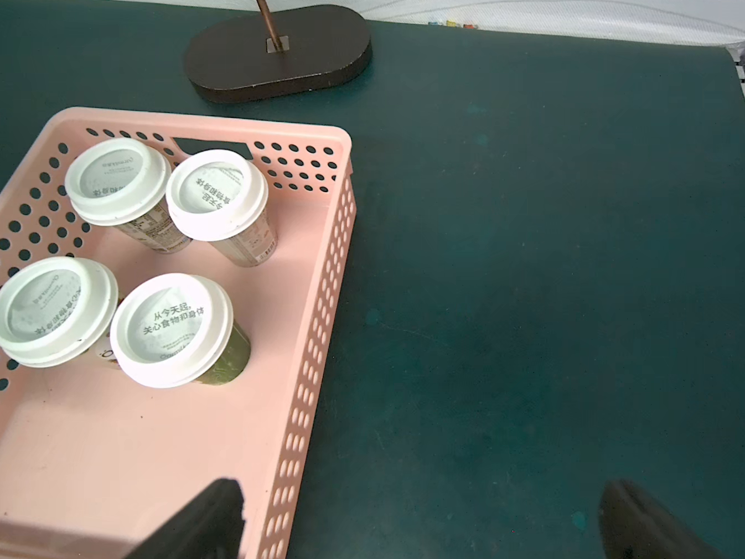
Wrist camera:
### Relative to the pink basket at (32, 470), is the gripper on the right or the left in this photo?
right

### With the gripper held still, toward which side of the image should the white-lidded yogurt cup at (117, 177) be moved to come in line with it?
right

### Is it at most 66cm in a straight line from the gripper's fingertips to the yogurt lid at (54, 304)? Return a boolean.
True

